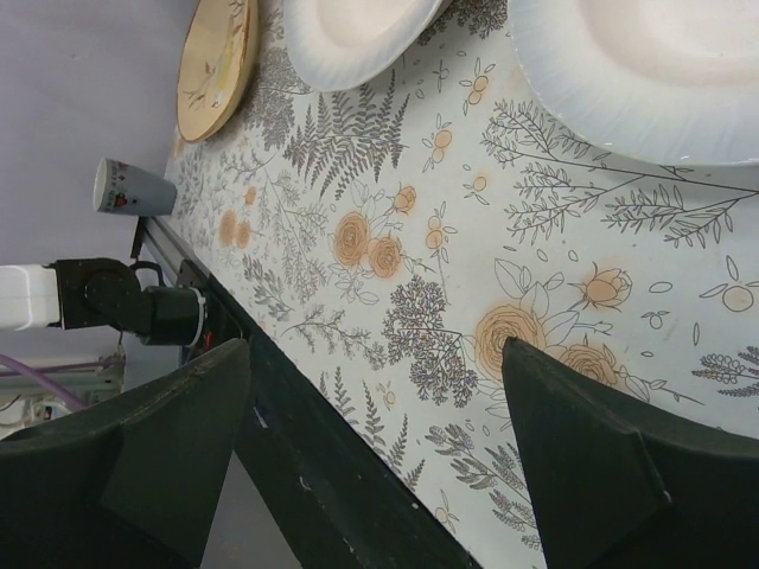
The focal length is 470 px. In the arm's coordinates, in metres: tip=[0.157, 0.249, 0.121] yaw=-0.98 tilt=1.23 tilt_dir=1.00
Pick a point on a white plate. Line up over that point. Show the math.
White plate: pixel (652, 80)
Where the gripper would land: (546, 357)
Offset right in the image ≈ 0.064 m
Offset up in the image ≈ 0.098 m
Image right, in the arm's axes = (cos(yaw), sin(yaw)) = (cos(-0.98), sin(-0.98)) = (0.557, -0.830)
Image up, in the arm's axes = (-sin(yaw), cos(yaw)) = (0.830, 0.557)
Move = offset right × image right + offset up × image up = 0.064 × (0.557, -0.830) + 0.098 × (0.830, 0.557) = (0.117, 0.001) m
New position = tip + move = (0.157, 0.249) + (0.117, 0.001) = (0.274, 0.250) m
Length of the move = √(0.117² + 0.001²) = 0.117 m
Lined up to begin with (within 0.02 m)? 0.117 ≥ 0.02, so no
